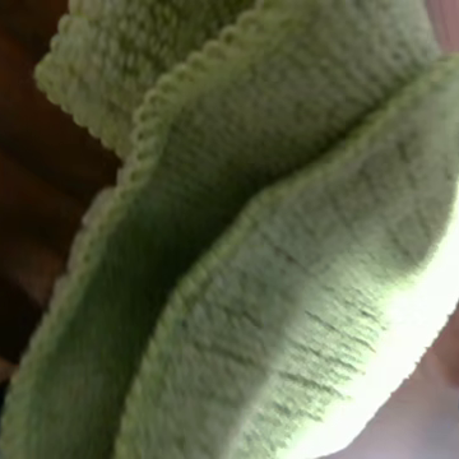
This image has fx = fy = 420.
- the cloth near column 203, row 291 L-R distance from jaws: 10 mm left
